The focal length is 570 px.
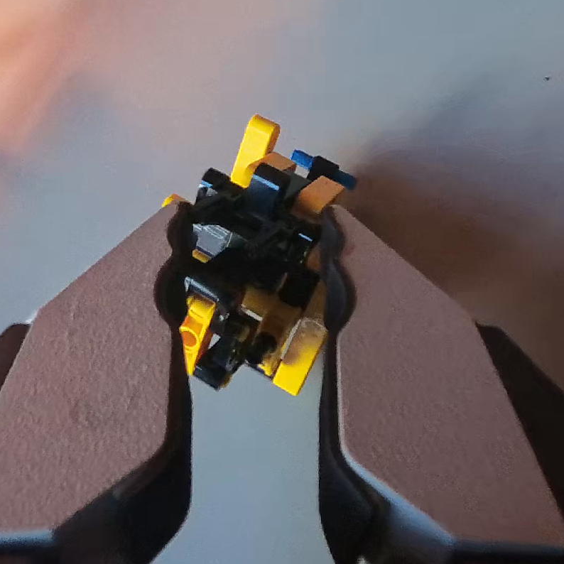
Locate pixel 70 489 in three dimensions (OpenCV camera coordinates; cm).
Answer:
(-2.5, 2.4, 6.8)

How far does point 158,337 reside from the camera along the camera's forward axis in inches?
3.55

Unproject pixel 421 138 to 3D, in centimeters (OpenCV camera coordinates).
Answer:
(4.8, -5.1, 20.1)

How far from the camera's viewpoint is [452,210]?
184mm

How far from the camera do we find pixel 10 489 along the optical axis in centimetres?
6.8

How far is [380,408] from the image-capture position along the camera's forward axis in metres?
0.080

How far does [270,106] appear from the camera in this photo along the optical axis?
239 mm

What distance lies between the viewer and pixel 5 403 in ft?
0.258

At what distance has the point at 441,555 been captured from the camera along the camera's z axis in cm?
6.5

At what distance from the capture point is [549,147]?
179 mm

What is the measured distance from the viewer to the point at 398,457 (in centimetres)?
7.4
